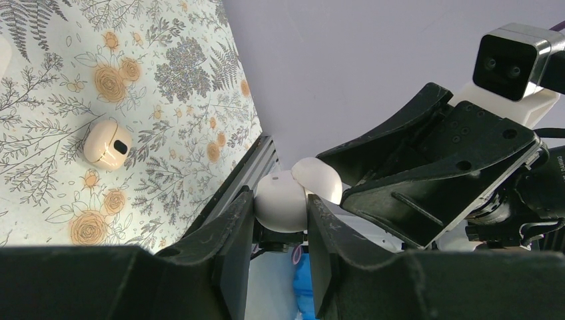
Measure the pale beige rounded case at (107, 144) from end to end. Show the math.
True size: about 5.1 cm
Edges: (97, 166), (118, 124)
Size in pixels = sqrt((118 - 97)^2 + (166 - 124)^2) = 47 px
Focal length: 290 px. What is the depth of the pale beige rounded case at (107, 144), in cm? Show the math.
Distance = focal length * true size / size in pixels = 290 * 5.1 / 47 = 31.5 cm
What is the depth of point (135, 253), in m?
0.04
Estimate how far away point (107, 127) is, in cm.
31.3
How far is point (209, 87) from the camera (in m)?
0.54
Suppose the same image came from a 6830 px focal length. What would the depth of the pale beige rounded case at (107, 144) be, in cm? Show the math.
Distance = focal length * true size / size in pixels = 6830 * 5.1 / 47 = 741.1 cm
